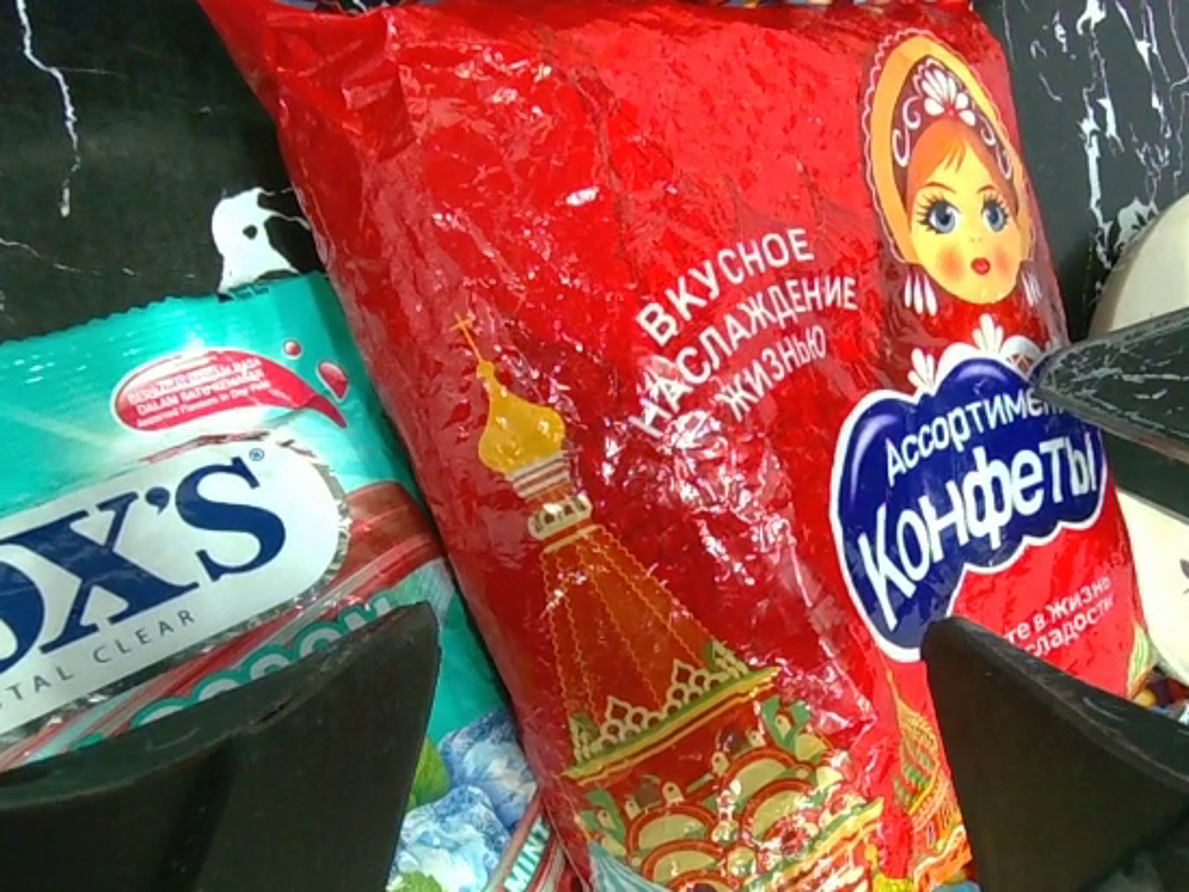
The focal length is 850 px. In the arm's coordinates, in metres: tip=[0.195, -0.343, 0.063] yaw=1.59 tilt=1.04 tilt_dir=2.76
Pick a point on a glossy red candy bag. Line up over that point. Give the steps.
Glossy red candy bag: pixel (689, 271)
Going straight down, the gripper lands at: (663, 634)
Error right in the picture ≈ 0.001 m
Error up in the picture ≈ 0.066 m
Picture right, in the arm's axes = (cos(yaw), sin(yaw)) = (cos(1.59), sin(1.59)) = (-0.019, 1.000)
Picture up, in the arm's axes = (-sin(yaw), cos(yaw)) = (-1.000, -0.019)
Move = error right × picture right + error up × picture up = 0.001 × (-0.019, 1.000) + 0.066 × (-1.000, -0.019) = (-0.066, 0.000) m
New position = tip + move = (0.195, -0.343) + (-0.066, 0.000) = (0.129, -0.343) m
Distance to move = √((-0.066)² + 0.000²) = 0.066 m
Lined up before the move (within 0.02 m)? 0.066 ≥ 0.02, so no
